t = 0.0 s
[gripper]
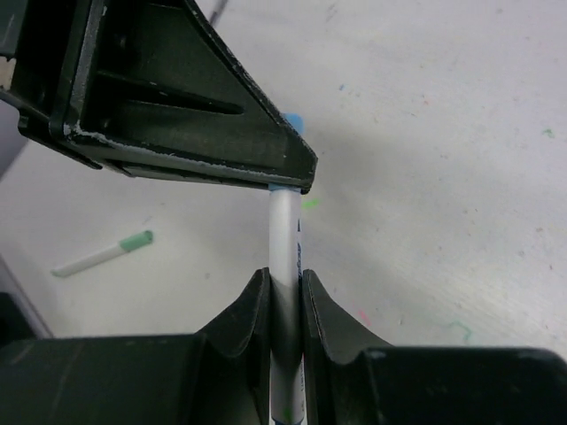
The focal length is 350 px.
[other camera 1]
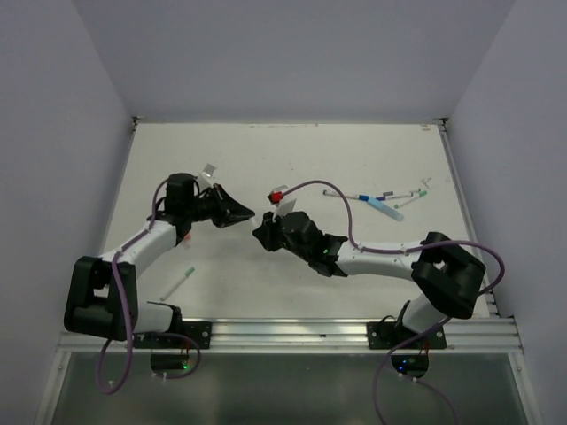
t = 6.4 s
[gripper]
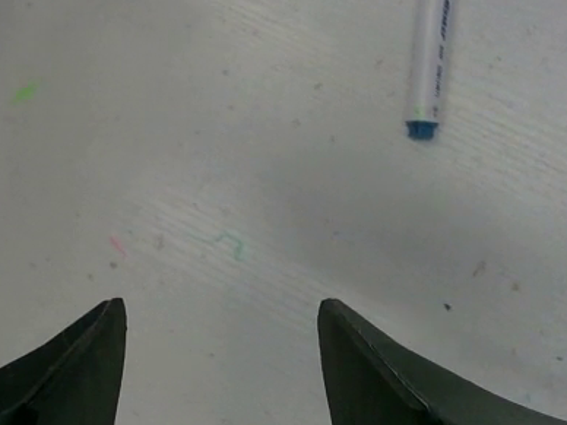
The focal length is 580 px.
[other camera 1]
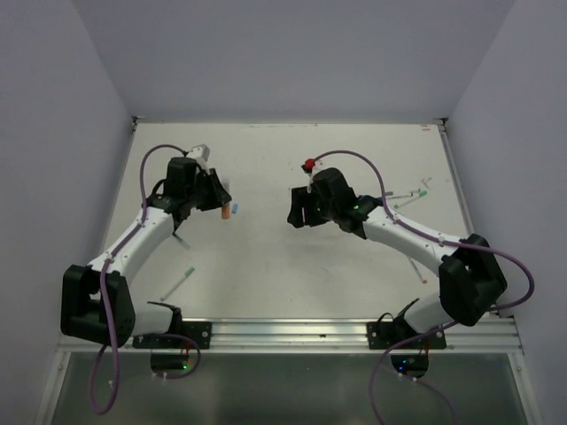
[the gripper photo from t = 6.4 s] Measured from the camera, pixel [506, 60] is 23.3 centimetres away.
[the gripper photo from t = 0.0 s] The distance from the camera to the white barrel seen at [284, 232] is 14.3 centimetres.
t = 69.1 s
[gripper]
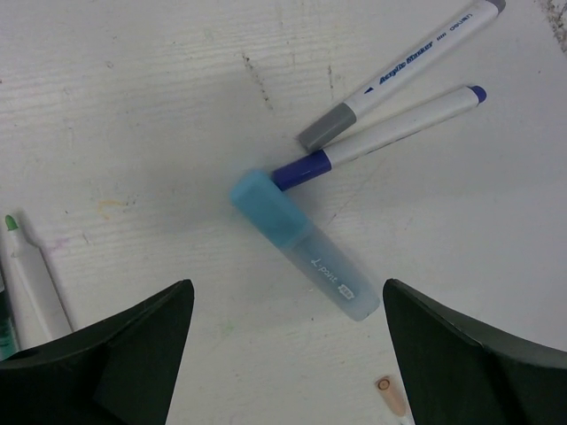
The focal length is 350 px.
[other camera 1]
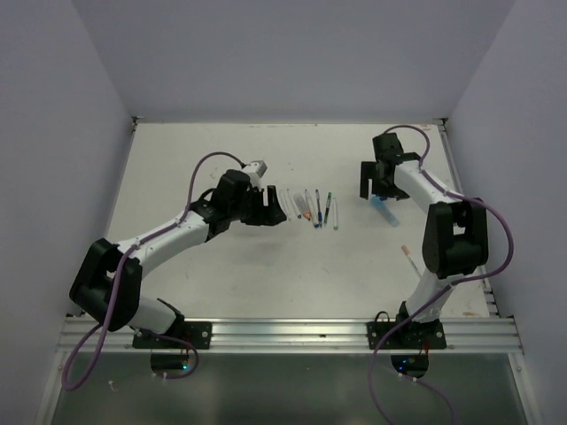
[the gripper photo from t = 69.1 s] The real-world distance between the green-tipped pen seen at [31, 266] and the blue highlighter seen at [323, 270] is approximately 16.2 centimetres.
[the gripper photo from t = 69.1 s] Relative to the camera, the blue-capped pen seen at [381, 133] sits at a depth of 19.1 centimetres.
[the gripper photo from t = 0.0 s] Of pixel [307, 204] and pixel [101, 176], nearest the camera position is pixel [307, 204].
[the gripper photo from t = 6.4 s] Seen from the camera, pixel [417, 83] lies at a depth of 23.3 centimetres.
